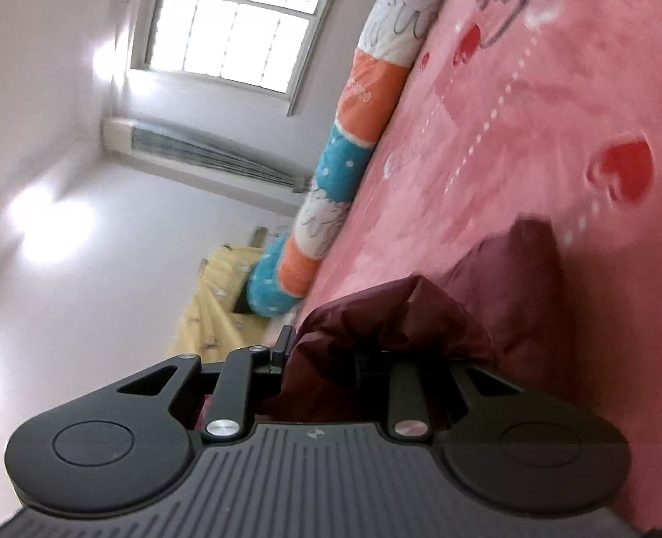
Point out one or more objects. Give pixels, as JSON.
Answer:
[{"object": "garment", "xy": [517, 260]}]

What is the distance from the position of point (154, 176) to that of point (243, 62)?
111.2 centimetres

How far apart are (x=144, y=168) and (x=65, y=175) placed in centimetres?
68.4

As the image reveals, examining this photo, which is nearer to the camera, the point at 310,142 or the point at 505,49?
the point at 505,49

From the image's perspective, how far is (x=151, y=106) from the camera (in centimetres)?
192.6

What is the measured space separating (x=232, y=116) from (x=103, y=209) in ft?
3.700

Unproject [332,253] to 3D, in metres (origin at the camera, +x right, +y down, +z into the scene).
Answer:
(0.003, -0.049, 0.971)

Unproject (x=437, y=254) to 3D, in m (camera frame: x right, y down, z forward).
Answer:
(0.125, -0.017, 0.364)

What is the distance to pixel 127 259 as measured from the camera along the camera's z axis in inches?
65.75

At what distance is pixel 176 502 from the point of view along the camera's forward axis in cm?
3.8

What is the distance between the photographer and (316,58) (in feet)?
5.655

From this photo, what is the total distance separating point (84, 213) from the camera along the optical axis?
170.7 centimetres

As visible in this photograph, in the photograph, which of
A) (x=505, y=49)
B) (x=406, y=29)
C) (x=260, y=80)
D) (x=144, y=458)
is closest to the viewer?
(x=144, y=458)

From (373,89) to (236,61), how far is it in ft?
5.514

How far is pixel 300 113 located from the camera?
1.993 meters

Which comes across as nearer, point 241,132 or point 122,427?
point 122,427

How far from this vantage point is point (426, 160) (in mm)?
448

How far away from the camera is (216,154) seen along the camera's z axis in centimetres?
209.7
